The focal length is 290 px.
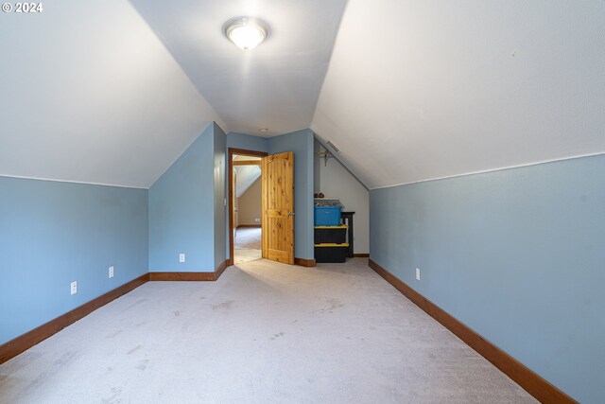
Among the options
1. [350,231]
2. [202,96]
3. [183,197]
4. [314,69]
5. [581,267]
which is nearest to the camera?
[581,267]

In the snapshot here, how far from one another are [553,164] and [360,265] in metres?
3.60

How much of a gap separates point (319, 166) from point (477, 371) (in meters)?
4.10

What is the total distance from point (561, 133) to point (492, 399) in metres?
1.41

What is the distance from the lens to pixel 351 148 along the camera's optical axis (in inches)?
154

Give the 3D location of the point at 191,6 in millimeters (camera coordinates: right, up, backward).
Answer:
(-694, 1223, -1812)

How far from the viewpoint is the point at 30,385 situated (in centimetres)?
168

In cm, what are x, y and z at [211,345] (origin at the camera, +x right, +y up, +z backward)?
(-68, -108, -217)

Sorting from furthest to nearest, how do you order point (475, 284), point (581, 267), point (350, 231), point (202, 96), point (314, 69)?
point (350, 231), point (202, 96), point (314, 69), point (475, 284), point (581, 267)

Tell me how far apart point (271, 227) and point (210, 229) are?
1471 mm

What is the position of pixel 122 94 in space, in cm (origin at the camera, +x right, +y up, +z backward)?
(-143, 86, -231)

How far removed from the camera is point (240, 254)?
597cm

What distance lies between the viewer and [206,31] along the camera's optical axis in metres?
2.08

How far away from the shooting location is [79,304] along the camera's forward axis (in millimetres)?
2646

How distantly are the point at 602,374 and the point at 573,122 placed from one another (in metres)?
1.10

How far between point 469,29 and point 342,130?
2332 mm

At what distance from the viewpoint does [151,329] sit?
2.44 meters

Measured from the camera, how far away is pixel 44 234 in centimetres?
229

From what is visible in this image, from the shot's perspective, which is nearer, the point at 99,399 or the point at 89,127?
the point at 99,399

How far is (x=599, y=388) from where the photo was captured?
4.17ft

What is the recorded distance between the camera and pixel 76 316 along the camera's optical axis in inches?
102

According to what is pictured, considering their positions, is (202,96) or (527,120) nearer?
(527,120)

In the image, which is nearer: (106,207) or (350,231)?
(106,207)
